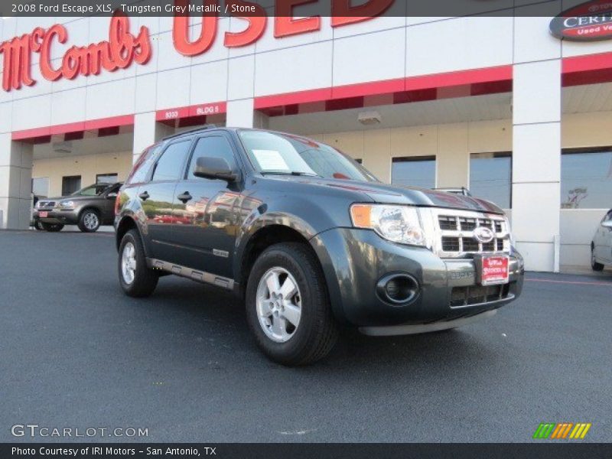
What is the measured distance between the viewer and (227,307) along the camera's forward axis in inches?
191

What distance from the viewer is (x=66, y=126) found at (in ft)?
53.1

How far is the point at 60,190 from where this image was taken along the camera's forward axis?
75.9 feet

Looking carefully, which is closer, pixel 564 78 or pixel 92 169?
pixel 564 78

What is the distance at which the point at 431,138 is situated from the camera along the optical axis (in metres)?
14.1

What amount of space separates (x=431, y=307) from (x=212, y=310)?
2.70 meters

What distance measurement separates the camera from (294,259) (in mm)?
2980

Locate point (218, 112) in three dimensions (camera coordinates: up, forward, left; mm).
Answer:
(3388, 12984, 2527)

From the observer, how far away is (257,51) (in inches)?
492

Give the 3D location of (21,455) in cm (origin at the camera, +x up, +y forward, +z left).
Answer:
(-102, 204, 129)

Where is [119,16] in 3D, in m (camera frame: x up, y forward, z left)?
(7.11, 15.01, 6.21)

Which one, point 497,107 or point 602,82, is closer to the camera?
point 602,82

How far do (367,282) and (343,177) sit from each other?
145 centimetres

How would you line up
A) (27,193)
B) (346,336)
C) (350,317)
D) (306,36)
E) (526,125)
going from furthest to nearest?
(27,193), (306,36), (526,125), (346,336), (350,317)

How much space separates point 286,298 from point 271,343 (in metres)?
0.34

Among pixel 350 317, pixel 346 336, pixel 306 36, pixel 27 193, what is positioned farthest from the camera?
pixel 27 193

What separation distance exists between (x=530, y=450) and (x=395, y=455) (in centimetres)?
66

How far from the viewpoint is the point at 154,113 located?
46.5ft

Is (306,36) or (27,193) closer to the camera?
(306,36)

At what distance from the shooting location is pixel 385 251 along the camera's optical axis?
2682 mm

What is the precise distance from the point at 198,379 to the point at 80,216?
43.2 ft

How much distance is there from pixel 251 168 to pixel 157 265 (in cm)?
177

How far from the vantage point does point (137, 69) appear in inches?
573
